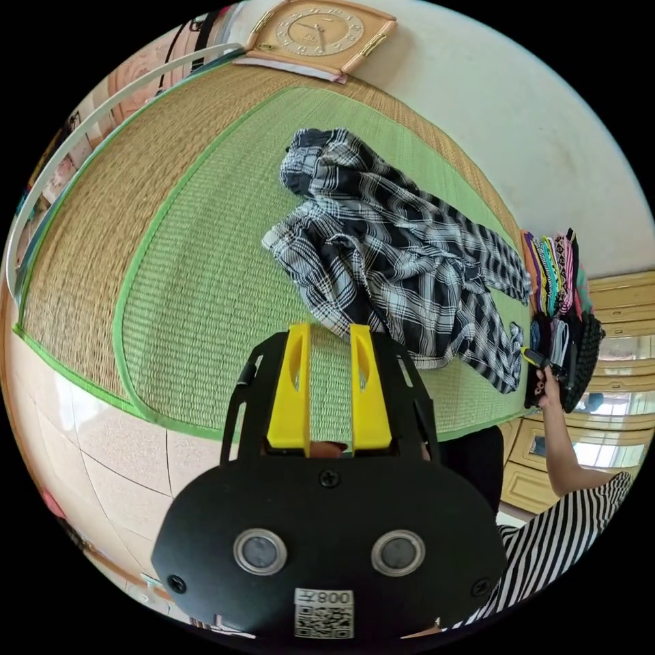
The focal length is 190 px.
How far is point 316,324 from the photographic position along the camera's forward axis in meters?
0.20

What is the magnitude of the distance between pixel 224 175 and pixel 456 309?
1.250ft

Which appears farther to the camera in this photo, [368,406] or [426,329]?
[426,329]

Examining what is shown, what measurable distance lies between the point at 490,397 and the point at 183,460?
1.11m

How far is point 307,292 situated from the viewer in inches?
7.44

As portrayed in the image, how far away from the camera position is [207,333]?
157mm

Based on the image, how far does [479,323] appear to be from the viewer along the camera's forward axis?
1.035 feet

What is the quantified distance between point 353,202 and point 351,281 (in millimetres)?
107

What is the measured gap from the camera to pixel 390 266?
230 mm

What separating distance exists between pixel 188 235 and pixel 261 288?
10.0cm

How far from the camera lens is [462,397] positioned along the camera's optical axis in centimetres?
29.0

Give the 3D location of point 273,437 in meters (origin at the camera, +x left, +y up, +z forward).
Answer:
(0.020, -0.038, 0.062)

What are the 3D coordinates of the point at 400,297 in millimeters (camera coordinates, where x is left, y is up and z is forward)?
(-89, 45, 231)

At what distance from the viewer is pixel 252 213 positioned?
0.18m

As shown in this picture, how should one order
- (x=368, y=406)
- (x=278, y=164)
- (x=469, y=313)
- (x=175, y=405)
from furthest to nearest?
(x=469, y=313)
(x=278, y=164)
(x=175, y=405)
(x=368, y=406)

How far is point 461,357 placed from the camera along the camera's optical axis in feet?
0.93

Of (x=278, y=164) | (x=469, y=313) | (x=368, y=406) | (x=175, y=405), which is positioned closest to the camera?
(x=368, y=406)

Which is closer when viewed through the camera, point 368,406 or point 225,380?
point 368,406

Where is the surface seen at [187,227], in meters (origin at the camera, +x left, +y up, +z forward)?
(0.146, 0.109, 0.148)

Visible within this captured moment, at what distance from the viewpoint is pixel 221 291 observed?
16.4 cm

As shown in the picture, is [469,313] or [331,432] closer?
[331,432]

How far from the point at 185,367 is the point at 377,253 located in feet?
0.80

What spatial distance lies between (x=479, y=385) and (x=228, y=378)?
43.8cm
